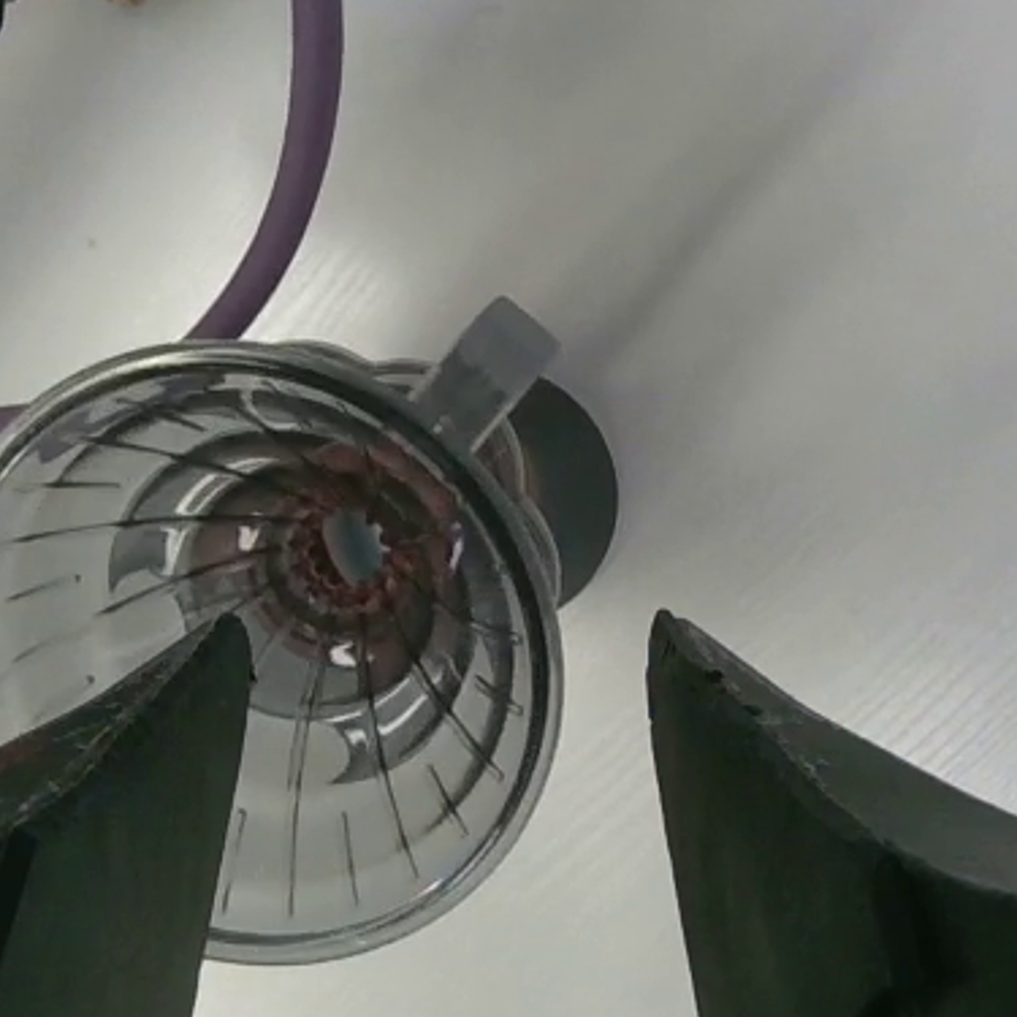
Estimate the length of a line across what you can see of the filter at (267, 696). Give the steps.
Physical size ≈ 10.7 cm
Edges: (220, 345), (303, 961)
Apparent size = sqrt((303 - 220)^2 + (961 - 345)^2) = 622 px
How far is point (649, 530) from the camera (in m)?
0.36
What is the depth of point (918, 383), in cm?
33.0
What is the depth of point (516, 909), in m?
0.38
